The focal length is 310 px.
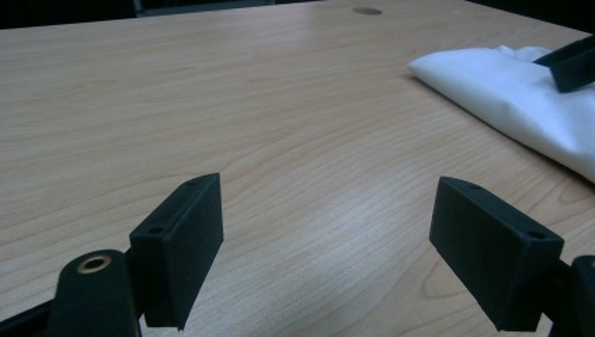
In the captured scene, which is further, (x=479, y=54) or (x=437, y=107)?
(x=479, y=54)

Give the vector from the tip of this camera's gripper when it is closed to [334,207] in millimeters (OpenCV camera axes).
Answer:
(11, 14, 55)

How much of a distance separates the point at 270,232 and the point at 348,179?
0.06m

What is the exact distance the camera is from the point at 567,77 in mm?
224

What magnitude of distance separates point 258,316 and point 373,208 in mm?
83

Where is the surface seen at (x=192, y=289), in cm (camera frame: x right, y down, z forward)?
(-2.7, 3.1, 7.7)

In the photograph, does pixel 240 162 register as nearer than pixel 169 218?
No

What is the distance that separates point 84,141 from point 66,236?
0.08m

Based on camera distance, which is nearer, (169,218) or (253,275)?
(169,218)

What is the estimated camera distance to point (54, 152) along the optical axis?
0.632ft

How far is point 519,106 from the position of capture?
0.22m

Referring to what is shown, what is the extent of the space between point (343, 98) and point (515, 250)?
0.21m

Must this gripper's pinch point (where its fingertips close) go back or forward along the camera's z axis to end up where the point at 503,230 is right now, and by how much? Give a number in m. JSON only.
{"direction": "back", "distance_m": 0.044}

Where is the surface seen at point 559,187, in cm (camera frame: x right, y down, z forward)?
(16.2, 1.1, 18.8)

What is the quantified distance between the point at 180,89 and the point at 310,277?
204 mm

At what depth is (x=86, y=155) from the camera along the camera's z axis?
7.58 inches

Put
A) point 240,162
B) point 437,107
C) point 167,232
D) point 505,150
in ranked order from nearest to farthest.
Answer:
point 167,232 → point 240,162 → point 505,150 → point 437,107

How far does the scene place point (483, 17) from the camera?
1.652ft

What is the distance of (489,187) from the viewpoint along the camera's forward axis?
0.18m

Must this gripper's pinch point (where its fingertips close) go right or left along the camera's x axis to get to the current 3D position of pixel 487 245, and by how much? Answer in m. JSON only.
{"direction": "right", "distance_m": 0.037}

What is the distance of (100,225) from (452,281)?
171 millimetres

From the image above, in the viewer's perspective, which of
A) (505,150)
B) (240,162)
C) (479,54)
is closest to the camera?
(240,162)

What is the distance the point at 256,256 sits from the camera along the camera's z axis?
14.3 centimetres

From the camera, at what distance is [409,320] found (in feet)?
0.40

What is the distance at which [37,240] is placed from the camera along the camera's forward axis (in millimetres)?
144

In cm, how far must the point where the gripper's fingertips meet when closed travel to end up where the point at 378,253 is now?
5.5

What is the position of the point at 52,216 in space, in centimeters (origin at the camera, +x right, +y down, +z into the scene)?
(-12.5, 2.5, 15.4)
